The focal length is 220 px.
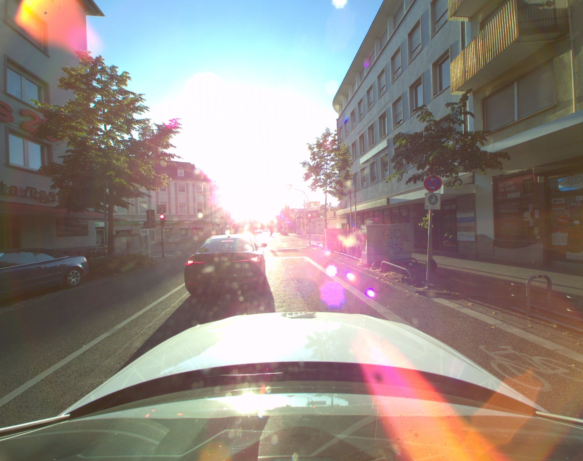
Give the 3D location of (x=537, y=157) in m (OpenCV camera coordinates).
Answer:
(8.01, -2.34, 7.24)

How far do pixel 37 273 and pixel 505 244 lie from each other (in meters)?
15.2

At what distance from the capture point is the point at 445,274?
6542 mm

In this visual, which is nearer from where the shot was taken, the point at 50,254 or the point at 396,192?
the point at 50,254

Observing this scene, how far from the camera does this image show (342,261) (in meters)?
10.3

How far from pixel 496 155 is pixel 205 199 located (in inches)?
1658

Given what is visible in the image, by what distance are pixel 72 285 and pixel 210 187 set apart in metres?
38.4

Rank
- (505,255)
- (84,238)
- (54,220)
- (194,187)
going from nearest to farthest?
(505,255) → (54,220) → (84,238) → (194,187)

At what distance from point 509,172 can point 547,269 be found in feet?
11.8

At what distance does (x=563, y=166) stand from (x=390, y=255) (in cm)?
551

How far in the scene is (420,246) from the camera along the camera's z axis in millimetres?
13315

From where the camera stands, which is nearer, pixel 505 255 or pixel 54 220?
pixel 505 255

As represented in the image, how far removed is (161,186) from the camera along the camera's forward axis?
1025 centimetres

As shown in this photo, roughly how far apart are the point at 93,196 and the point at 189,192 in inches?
1244

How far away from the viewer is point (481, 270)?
6.89 meters

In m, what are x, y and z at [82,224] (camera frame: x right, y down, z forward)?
(-12.62, -0.31, 12.90)

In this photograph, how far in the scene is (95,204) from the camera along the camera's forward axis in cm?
1067

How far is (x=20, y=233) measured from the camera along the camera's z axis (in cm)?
967

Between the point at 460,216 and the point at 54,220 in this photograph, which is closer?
the point at 460,216

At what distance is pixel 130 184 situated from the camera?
417 inches

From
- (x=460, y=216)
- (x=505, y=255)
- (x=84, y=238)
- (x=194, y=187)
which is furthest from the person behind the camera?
(x=194, y=187)

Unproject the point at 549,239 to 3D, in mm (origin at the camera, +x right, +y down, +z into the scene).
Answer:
(8147, 313, 7005)

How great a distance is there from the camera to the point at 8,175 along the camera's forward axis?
9.37m
